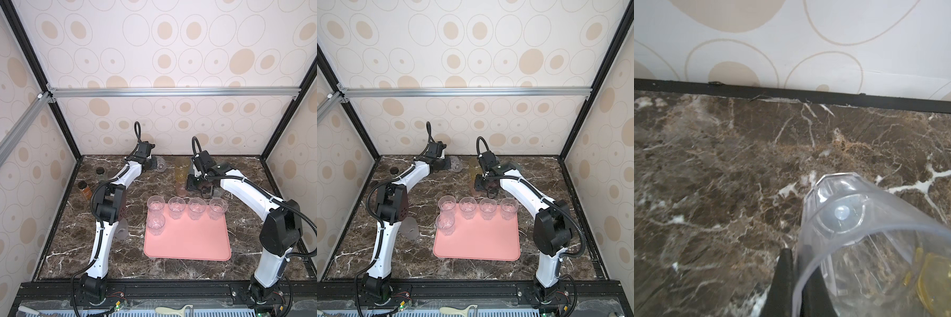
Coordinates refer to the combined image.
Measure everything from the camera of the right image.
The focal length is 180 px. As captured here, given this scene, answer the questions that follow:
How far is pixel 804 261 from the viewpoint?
8.4cm

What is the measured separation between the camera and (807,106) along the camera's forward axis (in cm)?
20.5

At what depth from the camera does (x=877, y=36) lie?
179 millimetres

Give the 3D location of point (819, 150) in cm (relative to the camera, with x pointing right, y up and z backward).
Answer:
(3.0, 0.8, -19.3)

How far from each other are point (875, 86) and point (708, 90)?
0.695 feet

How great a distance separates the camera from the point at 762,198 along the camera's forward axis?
169mm

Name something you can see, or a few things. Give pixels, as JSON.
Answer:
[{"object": "clear glass", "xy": [841, 214]}]

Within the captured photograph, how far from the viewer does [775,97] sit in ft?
0.666

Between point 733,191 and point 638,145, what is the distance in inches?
3.61

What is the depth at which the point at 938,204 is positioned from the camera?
203mm

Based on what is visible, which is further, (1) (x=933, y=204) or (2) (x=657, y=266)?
(1) (x=933, y=204)

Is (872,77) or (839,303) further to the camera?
(872,77)

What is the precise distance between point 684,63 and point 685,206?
13.8cm

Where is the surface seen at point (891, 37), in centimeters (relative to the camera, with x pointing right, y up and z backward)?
(10.1, 11.7, -18.0)

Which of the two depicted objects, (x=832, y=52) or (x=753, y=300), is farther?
(x=832, y=52)

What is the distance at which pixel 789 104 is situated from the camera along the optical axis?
7.94 inches

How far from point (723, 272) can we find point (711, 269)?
1.1cm

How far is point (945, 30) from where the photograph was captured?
176mm
